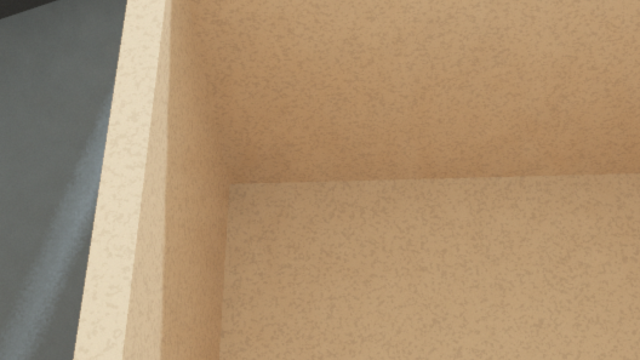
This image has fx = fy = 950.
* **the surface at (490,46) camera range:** 39 cm.
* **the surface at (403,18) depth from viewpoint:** 38 cm.
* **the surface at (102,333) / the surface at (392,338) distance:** 20 cm.
